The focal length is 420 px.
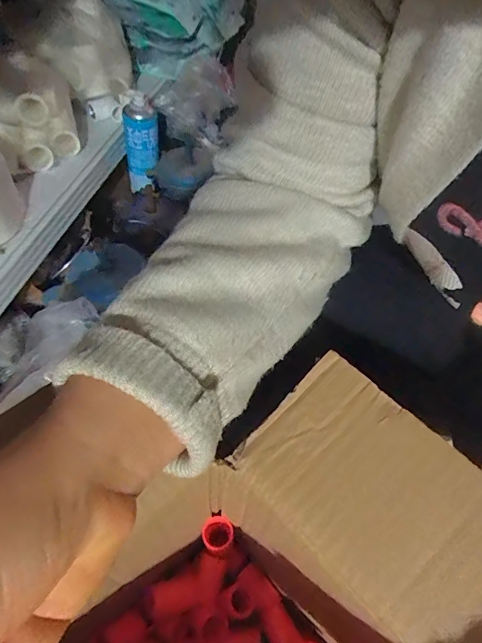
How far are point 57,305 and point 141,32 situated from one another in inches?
34.74

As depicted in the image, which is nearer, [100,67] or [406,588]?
[406,588]

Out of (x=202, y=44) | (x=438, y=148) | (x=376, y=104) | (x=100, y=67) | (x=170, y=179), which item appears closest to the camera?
(x=438, y=148)

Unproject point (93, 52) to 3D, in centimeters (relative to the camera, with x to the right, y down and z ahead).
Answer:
(-32.8, -60.1, 93.4)

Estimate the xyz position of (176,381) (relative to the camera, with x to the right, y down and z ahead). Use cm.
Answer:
(-2.7, 2.6, 17.7)

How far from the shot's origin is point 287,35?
20.8 centimetres

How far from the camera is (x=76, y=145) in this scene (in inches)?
31.50

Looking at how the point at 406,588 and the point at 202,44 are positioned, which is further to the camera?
the point at 202,44

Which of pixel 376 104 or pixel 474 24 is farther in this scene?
pixel 376 104

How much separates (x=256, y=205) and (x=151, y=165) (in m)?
0.734

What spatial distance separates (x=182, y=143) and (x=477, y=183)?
0.799 m

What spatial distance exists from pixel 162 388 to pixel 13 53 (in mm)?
822

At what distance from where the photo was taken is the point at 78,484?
0.146 metres

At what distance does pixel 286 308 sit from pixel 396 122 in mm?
110

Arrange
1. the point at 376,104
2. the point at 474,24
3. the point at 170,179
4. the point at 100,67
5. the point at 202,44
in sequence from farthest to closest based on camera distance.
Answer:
the point at 202,44 → the point at 100,67 → the point at 170,179 → the point at 376,104 → the point at 474,24

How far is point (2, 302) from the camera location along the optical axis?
607 millimetres

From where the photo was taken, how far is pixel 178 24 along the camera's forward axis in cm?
101.7

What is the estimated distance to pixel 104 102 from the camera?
0.919 m

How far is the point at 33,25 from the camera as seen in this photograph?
81.7 cm

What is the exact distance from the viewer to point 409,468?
0.216m

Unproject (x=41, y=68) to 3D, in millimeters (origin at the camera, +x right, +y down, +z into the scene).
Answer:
(-374, -475, 785)

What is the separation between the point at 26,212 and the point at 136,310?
0.568 m

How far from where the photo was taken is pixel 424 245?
0.753 ft
